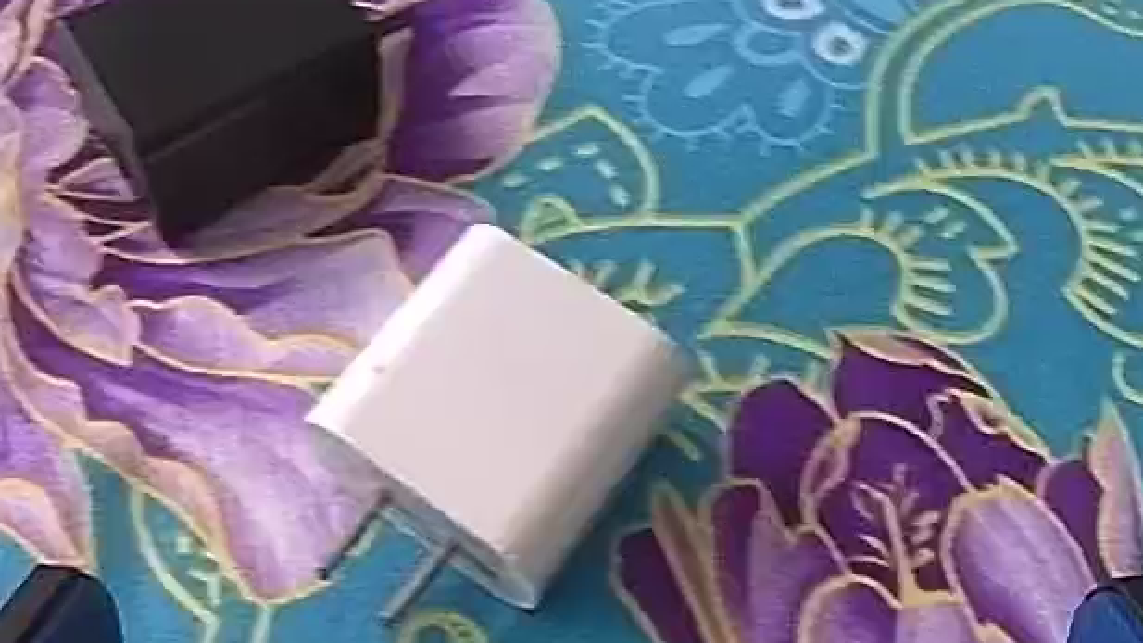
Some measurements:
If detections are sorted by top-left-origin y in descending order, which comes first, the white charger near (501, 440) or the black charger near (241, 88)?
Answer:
the white charger
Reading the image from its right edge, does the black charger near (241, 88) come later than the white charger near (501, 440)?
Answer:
yes
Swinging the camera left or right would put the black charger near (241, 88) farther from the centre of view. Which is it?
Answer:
right
